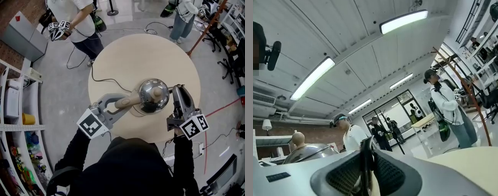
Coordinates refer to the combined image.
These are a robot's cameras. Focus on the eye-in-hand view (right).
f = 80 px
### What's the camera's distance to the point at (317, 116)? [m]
3.088 m

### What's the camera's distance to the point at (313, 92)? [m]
2.029 m

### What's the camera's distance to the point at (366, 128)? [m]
4.469 m

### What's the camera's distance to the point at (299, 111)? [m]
2.188 m

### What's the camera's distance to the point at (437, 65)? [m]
5.265 m

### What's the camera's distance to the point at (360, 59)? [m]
2.110 m

